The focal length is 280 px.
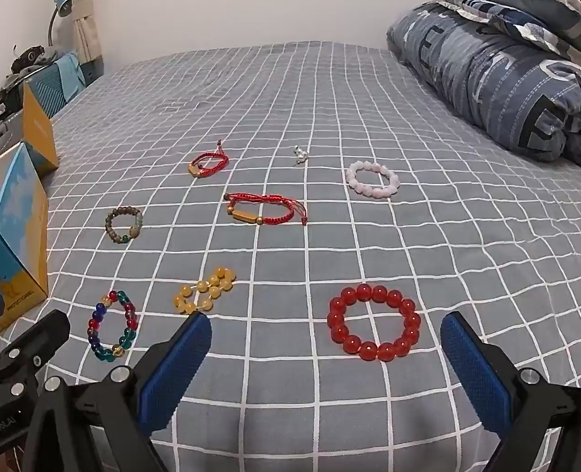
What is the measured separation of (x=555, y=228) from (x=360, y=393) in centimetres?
34.0

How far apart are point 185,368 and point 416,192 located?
323mm

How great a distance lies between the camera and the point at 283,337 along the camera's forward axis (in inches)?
8.04

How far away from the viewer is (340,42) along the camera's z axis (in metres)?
0.992

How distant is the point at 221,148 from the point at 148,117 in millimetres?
349

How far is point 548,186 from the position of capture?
1.050 ft

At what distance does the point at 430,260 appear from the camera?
0.819 ft

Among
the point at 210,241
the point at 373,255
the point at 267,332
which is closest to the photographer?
the point at 267,332

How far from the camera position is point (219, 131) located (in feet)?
1.628

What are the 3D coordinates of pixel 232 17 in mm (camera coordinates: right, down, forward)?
(-285, -929, 930)

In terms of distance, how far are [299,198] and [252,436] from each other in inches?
9.82

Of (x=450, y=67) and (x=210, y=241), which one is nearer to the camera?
(x=210, y=241)

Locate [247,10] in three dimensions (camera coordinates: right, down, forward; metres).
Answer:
(-0.221, -0.949, 0.909)

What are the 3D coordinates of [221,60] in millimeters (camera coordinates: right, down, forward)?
(-291, -680, 934)

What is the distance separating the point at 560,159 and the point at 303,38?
3.469 ft

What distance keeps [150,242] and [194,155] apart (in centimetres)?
19.4

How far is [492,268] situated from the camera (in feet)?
0.760

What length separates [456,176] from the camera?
34.4cm

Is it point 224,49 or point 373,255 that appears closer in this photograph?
point 373,255

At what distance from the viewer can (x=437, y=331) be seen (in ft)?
0.641

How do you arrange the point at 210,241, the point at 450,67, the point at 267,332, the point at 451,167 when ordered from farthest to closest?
1. the point at 450,67
2. the point at 451,167
3. the point at 210,241
4. the point at 267,332

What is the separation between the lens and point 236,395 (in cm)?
16.9

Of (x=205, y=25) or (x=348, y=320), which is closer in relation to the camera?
(x=348, y=320)
